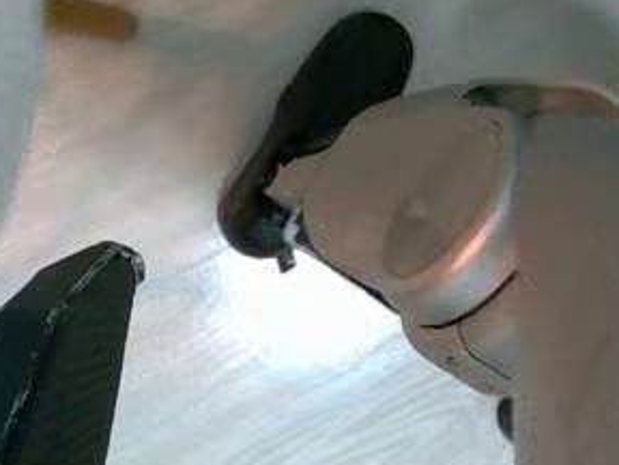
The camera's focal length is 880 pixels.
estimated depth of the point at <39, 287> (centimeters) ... 9.2
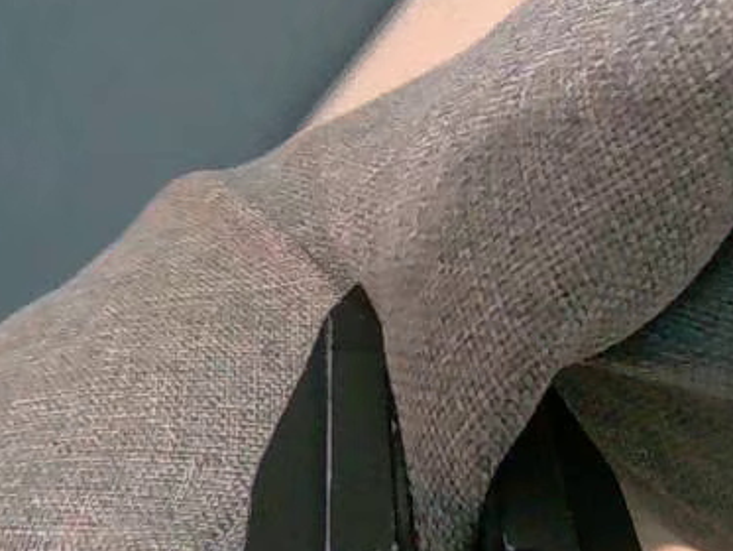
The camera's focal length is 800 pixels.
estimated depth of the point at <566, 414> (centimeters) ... 7.5
